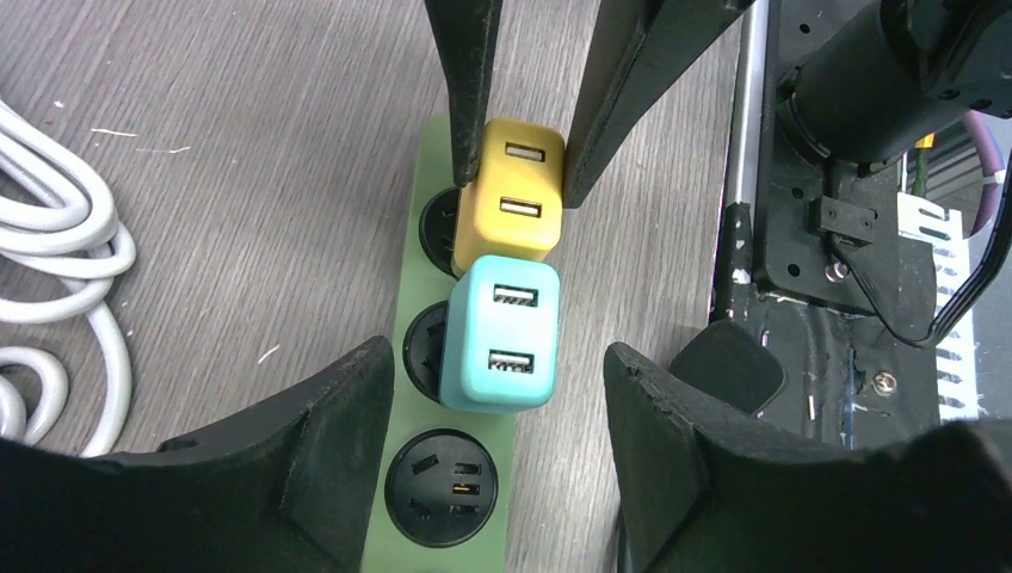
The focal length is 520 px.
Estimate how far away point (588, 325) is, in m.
0.22
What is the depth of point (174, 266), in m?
0.20
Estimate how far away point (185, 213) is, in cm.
20.6
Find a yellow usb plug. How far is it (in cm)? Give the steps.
Pixel: (511, 199)
Endpoints: (460, 195), (561, 204)
Apparent size = sqrt((561 - 460)^2 + (204 - 195)^2) = 101 px
Actual size ≈ 3.0 cm
Depth = focal length * actual size / apparent size = 520 * 3.0 / 101 = 15.4 cm
